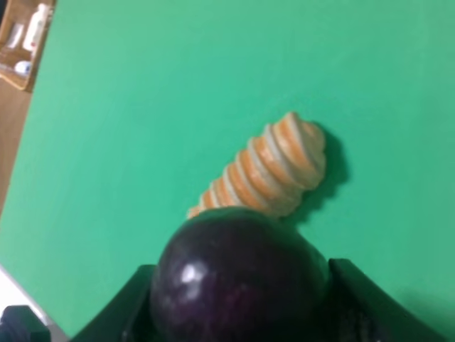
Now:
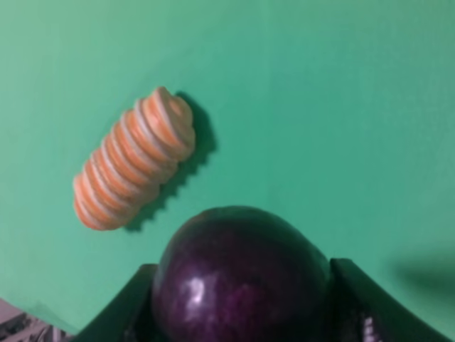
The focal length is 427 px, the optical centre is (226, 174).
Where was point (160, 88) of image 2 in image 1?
[293, 112]
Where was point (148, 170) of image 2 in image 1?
[269, 195]
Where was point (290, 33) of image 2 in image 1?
[443, 56]
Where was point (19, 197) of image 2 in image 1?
[129, 240]
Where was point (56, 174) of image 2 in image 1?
[169, 215]
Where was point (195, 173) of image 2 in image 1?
[319, 207]
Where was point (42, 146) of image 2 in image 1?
[161, 188]
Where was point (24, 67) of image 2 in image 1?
[159, 116]
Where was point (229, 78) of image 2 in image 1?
[368, 106]
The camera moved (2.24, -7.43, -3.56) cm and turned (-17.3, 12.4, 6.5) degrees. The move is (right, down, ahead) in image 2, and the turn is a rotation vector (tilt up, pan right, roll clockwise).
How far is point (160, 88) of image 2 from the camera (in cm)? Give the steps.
In image 1: (293, 112)
Lens distortion: small
Corrected for the turn = (293, 112) rotated by (17.3, -12.4, -6.5) degrees = (186, -32)
Shift in y = -32 - 88 = -120 px
Pixels from centre = -32 - 174 = -206 px
Depth = (focal length * move down - pixels from centre * move ahead) / shift = (427 * (-7.43) - (-206) * (-3.56)) / (-120) = (-3172.61 - 733.36) / (-120) = -3905.97 / (-120) = 32.5 cm
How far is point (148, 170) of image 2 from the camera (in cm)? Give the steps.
In image 1: (269, 195)
Lens distortion: small
Corrected for the turn = (269, 195) rotated by (17.3, -12.4, -6.5) degrees = (170, 64)
Shift in y = 64 - 170 = -106 px
Pixels from centre = 64 - 174 = -110 px
Depth = (focal length * move down - pixels from centre * move ahead) / shift = (427 * (-7.43) - (-110) * (-3.56)) / (-106) = (-3172.61 - 391.6) / (-106) = -3564.21 / (-106) = 33.6 cm
